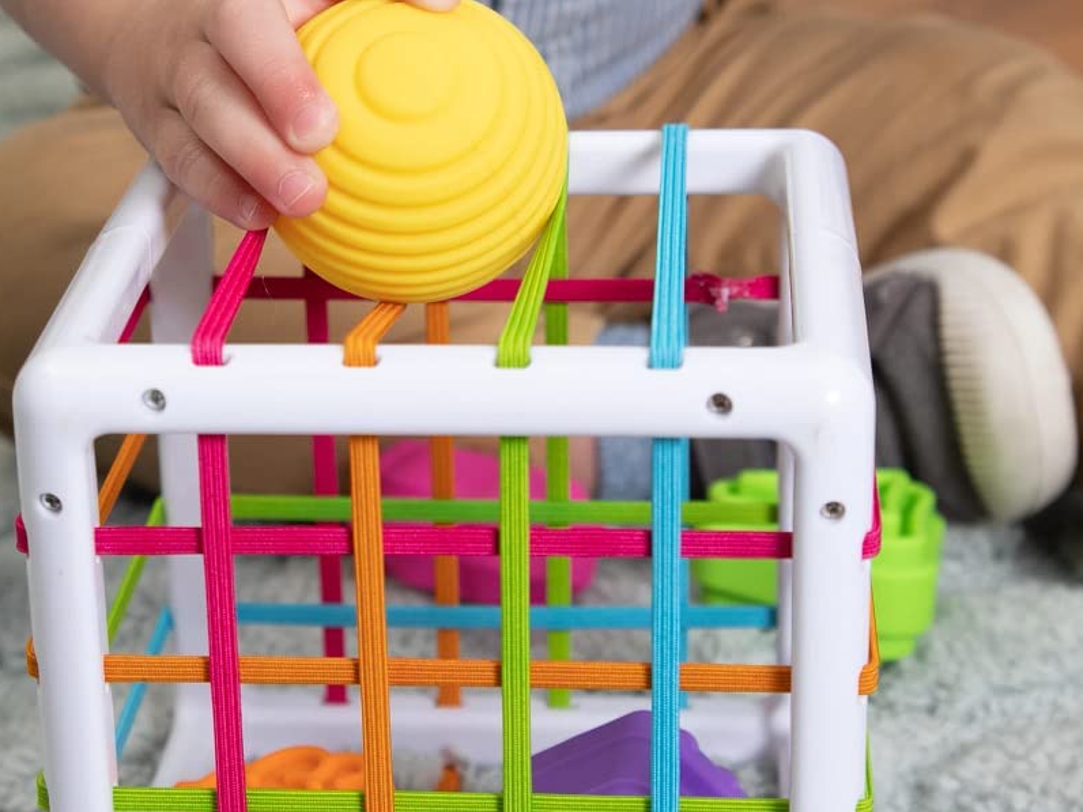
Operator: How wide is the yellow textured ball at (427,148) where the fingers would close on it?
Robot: about 52 mm
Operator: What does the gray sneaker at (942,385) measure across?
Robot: about 56 mm
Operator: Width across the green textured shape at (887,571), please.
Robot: about 58 mm
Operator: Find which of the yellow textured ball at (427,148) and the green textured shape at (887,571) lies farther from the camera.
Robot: the green textured shape
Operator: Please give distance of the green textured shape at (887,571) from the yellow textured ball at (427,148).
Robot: about 193 mm
